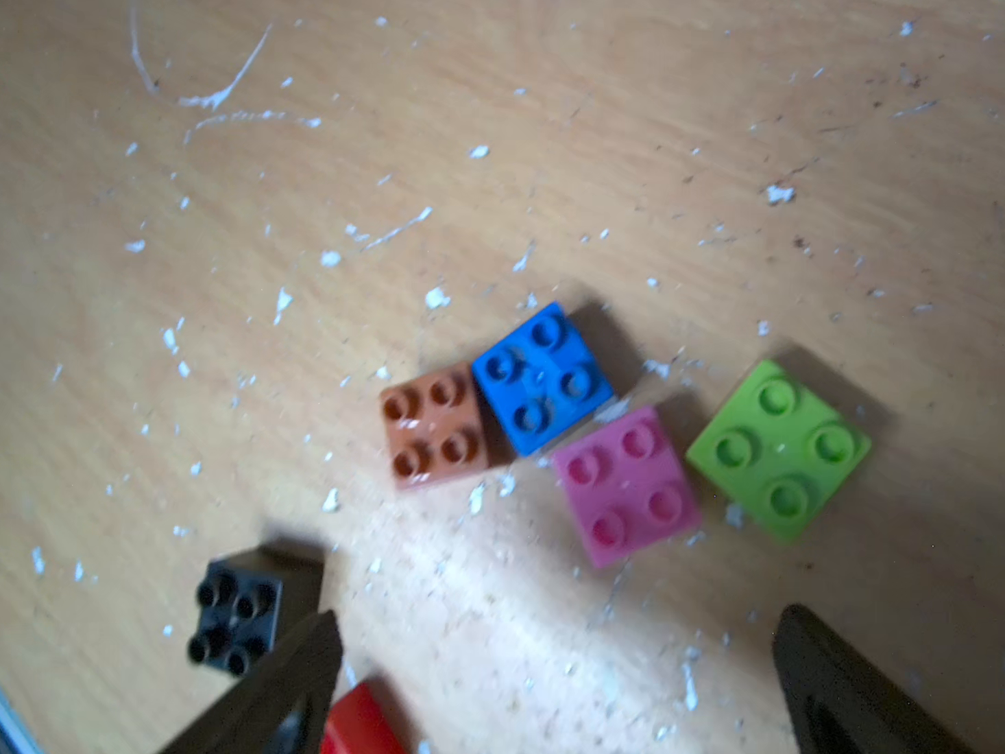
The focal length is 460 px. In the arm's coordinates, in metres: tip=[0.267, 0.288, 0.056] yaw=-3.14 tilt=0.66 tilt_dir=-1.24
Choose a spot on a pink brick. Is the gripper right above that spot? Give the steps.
Pink brick: pixel (626, 485)
Going straight down, the gripper lands at: (586, 573)
Error right in the picture ≈ 0.014 m
Error up in the picture ≈ 0.027 m
Picture right, in the arm's axes = (cos(yaw), sin(yaw)) = (cos(-3.14), sin(-3.14)) = (-1.000, -0.002)
Picture up, in the arm's axes = (-sin(yaw), cos(yaw)) = (0.002, -1.000)
Move = error right × picture right + error up × picture up = 0.014 × (-1.000, -0.002) + 0.027 × (0.002, -1.000) = (-0.014, -0.027) m
Goal = tip + move = (0.267, 0.288) + (-0.014, -0.027) = (0.253, 0.261) m
Length of the move = √((-0.014)² + (-0.027)²) = 0.030 m
Lined up (within 0.02 m)? 0.030 ≥ 0.02, so no
